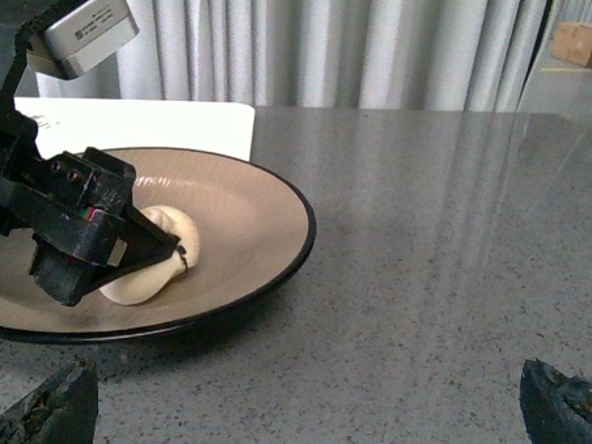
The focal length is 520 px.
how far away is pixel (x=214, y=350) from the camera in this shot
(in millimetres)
268
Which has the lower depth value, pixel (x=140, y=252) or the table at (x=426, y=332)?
pixel (x=140, y=252)
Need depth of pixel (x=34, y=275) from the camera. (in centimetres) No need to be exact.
23
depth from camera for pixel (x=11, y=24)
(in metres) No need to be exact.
0.20
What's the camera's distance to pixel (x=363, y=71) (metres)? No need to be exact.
0.74
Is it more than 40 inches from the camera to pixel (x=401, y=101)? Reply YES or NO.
NO
